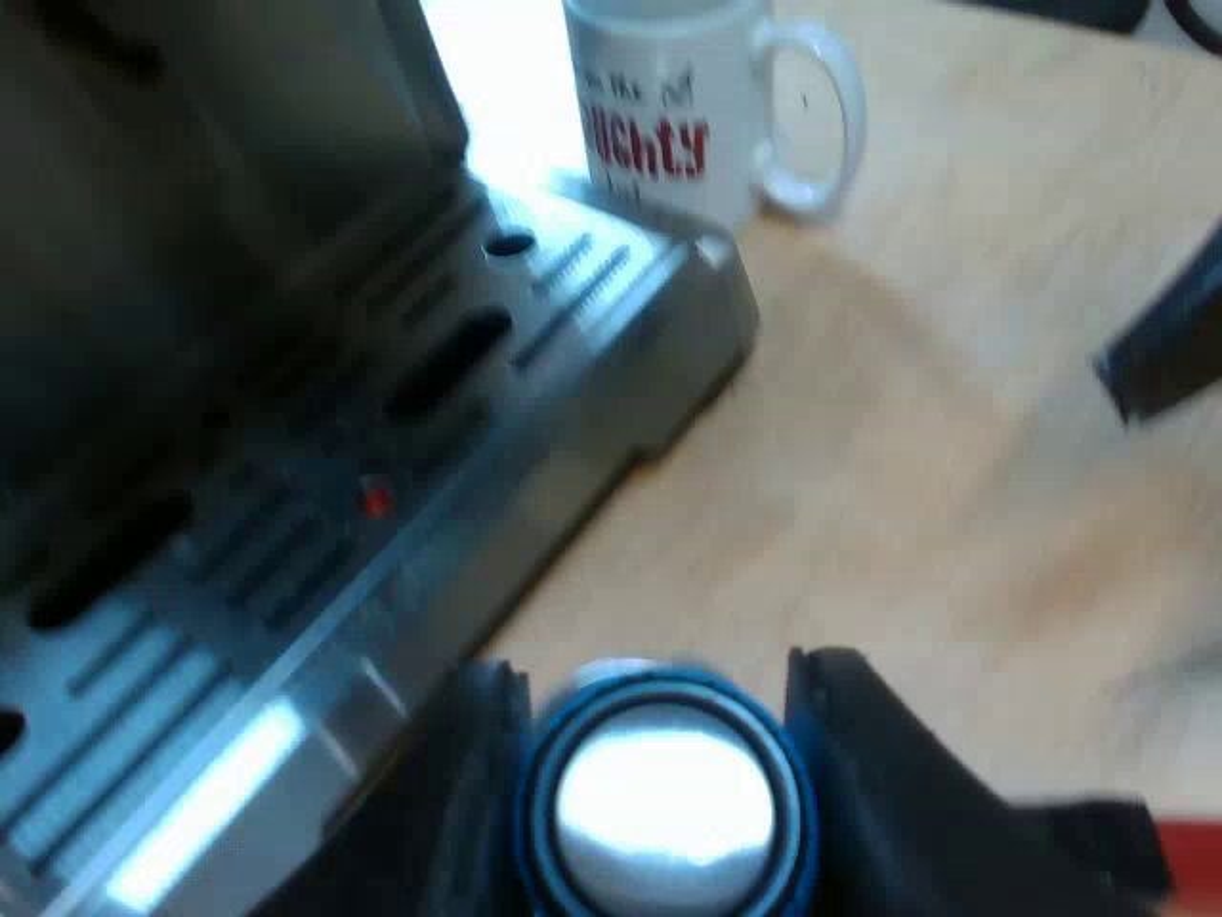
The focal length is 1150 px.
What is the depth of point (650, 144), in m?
0.455
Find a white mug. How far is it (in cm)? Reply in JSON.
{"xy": [673, 71], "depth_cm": 42.8}
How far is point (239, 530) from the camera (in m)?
0.337
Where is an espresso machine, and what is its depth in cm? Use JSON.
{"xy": [329, 381], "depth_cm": 37.4}
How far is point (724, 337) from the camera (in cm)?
41.0
